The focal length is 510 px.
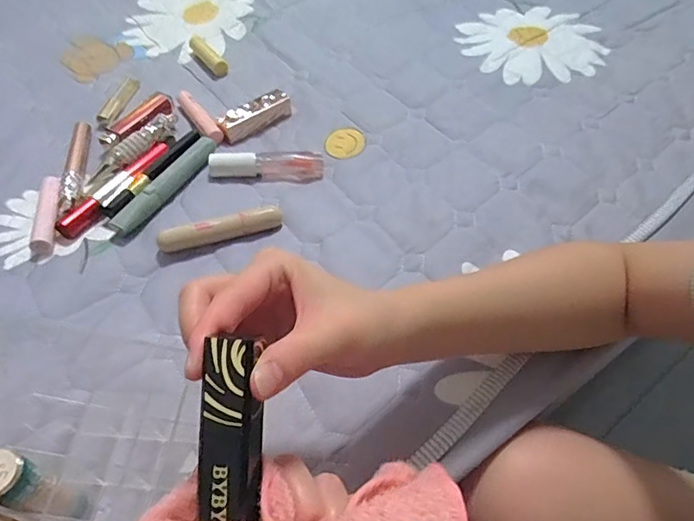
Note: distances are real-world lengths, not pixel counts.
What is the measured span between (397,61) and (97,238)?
0.388 meters

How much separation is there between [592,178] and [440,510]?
370 millimetres

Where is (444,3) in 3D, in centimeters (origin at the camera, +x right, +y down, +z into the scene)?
(13.2, -35.0, 69.7)

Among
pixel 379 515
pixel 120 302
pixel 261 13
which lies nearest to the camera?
pixel 379 515

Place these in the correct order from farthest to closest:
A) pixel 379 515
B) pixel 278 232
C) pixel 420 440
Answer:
1. pixel 278 232
2. pixel 420 440
3. pixel 379 515

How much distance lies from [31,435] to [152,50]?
0.477 metres

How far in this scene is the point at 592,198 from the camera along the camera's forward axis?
0.461 meters

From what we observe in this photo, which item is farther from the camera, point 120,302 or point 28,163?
point 28,163

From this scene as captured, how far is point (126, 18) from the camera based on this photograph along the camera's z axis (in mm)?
666

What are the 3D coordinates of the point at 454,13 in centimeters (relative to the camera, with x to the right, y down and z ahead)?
(14.2, -32.8, 67.7)

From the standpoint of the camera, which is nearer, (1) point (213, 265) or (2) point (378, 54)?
(1) point (213, 265)

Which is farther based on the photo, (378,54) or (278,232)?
(378,54)

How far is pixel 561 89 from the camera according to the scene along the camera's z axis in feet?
1.877

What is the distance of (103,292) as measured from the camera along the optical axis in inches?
15.71

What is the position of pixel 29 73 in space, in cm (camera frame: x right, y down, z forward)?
(-35.4, -20.9, 57.1)

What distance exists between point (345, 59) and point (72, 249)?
1.225ft

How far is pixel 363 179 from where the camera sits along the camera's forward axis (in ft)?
1.579

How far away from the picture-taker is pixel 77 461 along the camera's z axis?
12.55 inches

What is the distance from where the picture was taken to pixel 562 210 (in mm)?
456

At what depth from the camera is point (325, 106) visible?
21.82 inches

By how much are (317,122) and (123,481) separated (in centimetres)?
37.6

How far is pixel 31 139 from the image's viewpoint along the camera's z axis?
0.507 meters

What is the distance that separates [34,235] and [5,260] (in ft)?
0.105
